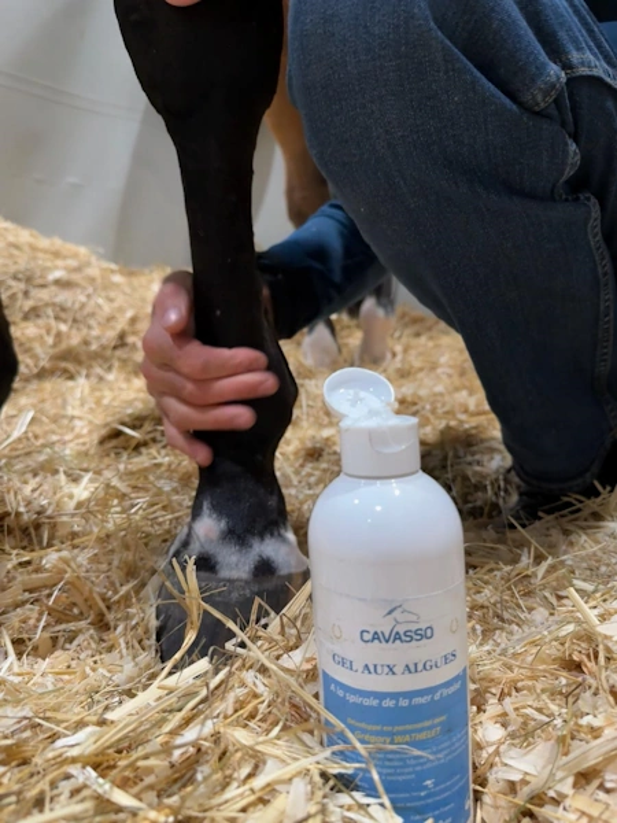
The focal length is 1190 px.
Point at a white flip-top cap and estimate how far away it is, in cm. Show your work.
Pixel: (372, 425)
Edge pixels: (342, 369), (399, 476)
Apparent span = sqrt((399 - 342)^2 + (476 - 369)^2) = 121 px
Actual span: about 5.5 cm
Depth = focal length * actual span / apparent span = 1190 * 5.5 / 121 = 54.1 cm
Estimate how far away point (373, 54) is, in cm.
69.3
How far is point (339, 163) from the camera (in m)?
0.741
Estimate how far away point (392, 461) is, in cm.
53.7
